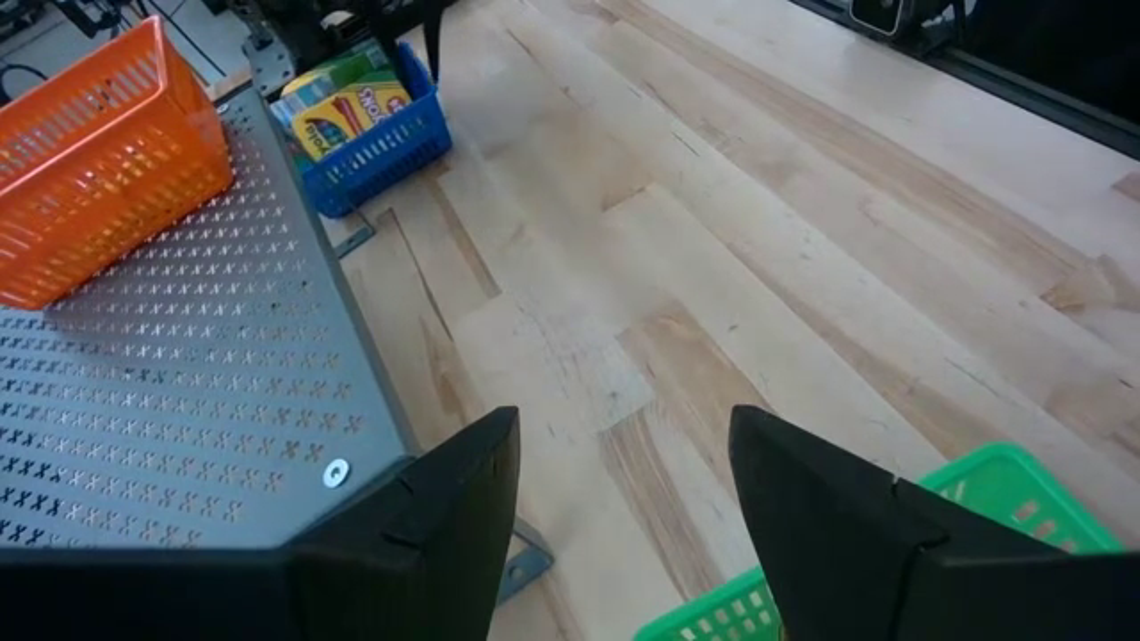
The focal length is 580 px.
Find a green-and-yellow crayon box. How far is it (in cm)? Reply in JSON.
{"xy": [342, 116], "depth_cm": 46.9}
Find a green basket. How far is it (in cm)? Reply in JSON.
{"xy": [994, 481], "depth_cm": 20.2}
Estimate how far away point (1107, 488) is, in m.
0.23
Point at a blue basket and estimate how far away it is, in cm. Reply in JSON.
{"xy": [378, 159], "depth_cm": 46.9}
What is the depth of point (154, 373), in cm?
23.9
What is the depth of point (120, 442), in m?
0.22
